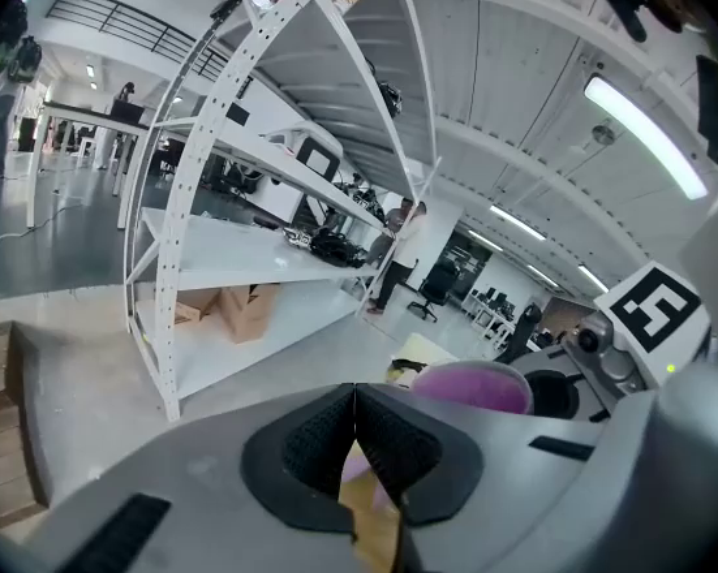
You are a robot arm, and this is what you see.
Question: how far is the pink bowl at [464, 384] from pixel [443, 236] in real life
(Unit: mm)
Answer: About 5624 mm.

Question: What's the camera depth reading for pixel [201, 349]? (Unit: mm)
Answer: About 722 mm.

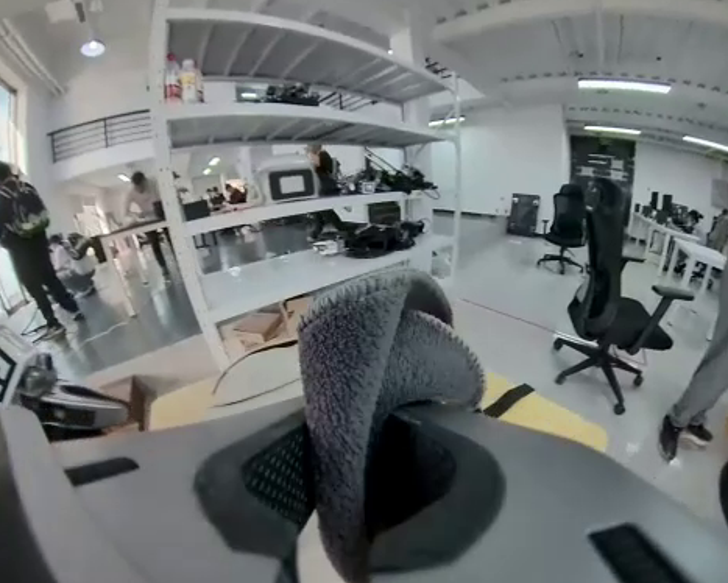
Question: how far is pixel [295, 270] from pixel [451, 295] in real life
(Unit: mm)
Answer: About 1548 mm.

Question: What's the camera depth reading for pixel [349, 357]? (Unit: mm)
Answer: About 70 mm.

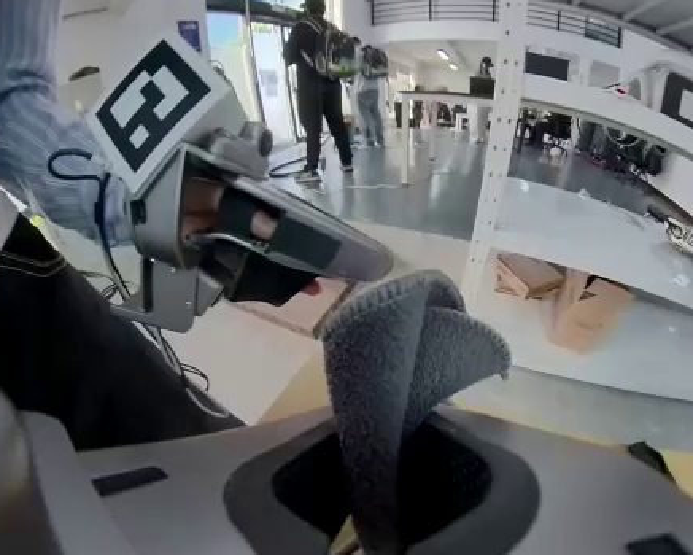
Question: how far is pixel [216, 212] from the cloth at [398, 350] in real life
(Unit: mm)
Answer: About 115 mm.

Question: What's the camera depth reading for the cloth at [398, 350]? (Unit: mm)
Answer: About 67 mm.

